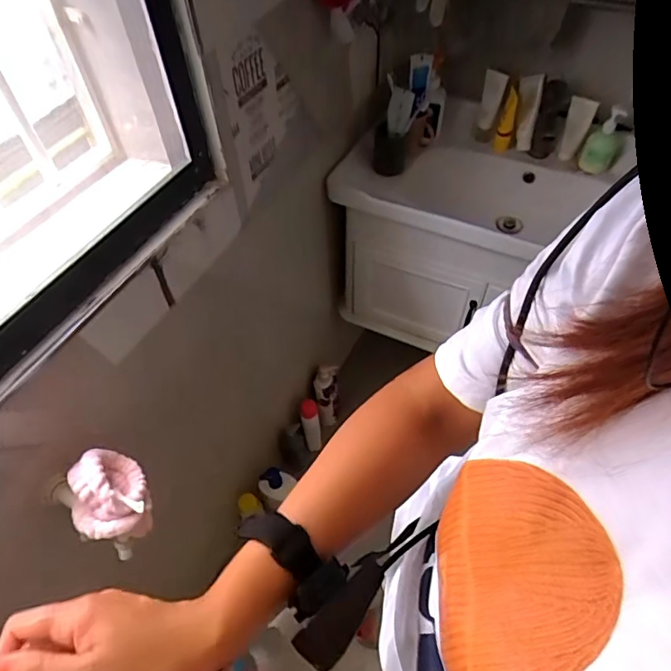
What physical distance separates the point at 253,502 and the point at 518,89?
4.000 ft

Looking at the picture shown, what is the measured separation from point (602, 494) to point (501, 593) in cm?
7.0

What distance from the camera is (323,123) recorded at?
1.074 metres

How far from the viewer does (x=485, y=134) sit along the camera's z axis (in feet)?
4.333

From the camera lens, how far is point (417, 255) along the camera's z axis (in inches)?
46.85

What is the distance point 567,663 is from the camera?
0.694 feet

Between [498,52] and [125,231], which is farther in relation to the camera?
[498,52]

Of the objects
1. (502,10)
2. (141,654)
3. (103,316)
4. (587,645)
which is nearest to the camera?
(587,645)

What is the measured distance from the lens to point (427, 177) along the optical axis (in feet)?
4.045

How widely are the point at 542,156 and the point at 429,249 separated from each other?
1.276ft

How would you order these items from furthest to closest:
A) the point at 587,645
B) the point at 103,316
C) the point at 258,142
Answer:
the point at 258,142 > the point at 103,316 > the point at 587,645

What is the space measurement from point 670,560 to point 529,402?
0.083m

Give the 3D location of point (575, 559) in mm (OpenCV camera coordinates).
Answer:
(111, 104, 230)

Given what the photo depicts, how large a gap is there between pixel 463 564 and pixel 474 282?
0.952 meters

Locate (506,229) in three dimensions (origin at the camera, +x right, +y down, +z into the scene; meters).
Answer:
(0.440, -0.274, 1.279)

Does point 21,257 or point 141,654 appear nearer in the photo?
point 141,654

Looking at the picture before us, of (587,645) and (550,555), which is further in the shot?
(550,555)

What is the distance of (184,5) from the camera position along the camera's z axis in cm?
64.6

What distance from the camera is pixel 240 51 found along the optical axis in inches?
29.23

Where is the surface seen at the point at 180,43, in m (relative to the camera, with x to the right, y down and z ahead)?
(-0.213, -0.400, 0.681)

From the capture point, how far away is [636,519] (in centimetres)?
21.3

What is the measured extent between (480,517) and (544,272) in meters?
0.148

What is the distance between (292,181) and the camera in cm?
107.6
